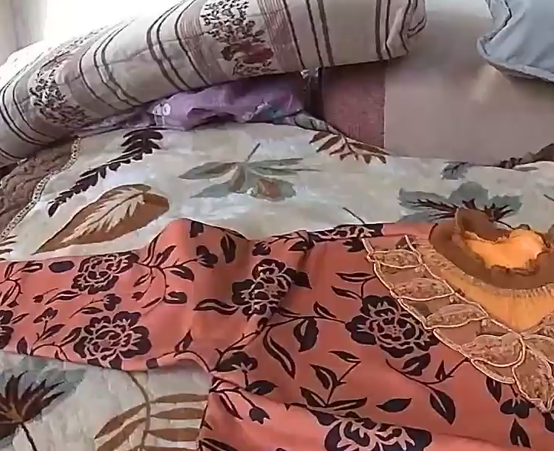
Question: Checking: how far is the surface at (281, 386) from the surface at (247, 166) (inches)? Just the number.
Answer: 13.9

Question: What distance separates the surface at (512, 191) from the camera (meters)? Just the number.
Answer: 0.550

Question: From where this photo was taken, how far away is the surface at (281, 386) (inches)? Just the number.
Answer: 12.4

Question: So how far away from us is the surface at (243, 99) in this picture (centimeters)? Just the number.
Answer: 64.9

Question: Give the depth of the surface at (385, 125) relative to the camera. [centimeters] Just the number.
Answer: 67.5

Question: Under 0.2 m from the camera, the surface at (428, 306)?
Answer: No.

